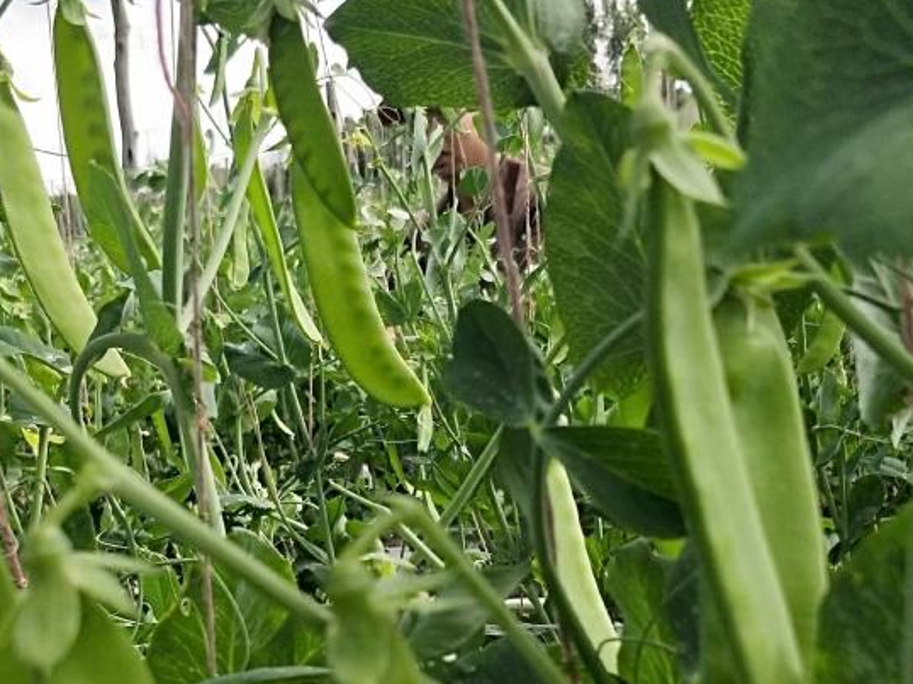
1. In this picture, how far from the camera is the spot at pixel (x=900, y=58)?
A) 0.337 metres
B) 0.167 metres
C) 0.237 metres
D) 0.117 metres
C) 0.237 metres
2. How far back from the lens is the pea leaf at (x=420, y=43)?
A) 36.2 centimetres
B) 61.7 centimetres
A) 36.2 centimetres
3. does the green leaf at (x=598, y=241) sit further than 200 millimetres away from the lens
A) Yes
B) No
A) Yes
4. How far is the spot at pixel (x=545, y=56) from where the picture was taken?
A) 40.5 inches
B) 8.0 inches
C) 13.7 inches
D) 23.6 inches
C) 13.7 inches
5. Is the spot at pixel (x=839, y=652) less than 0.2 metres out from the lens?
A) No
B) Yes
A) No
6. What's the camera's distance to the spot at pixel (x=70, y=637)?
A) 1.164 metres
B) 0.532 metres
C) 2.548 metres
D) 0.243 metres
D) 0.243 metres
